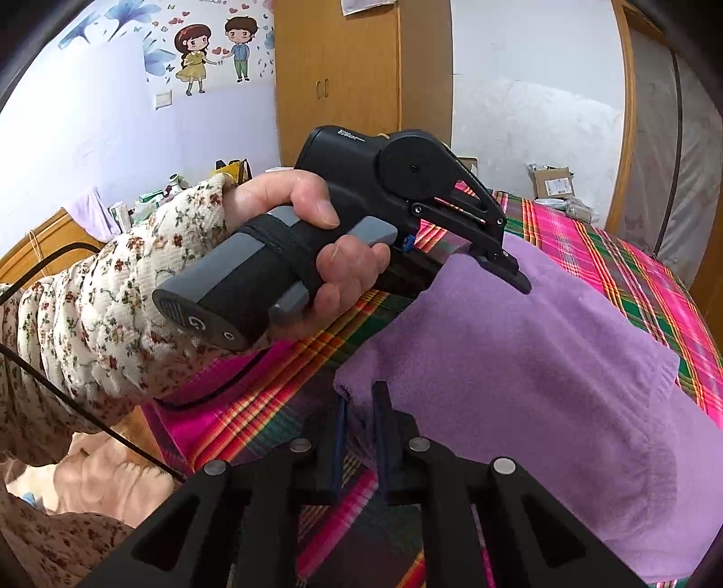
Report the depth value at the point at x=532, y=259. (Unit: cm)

Maybe 20.3 centimeters.

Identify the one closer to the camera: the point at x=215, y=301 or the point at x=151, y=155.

the point at x=215, y=301

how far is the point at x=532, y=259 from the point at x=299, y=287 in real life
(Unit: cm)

Somewhere around 20.4 centimeters.

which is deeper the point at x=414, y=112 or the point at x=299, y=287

The point at x=414, y=112 is the more distant one.

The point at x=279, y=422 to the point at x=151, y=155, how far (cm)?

~143.8 centimeters

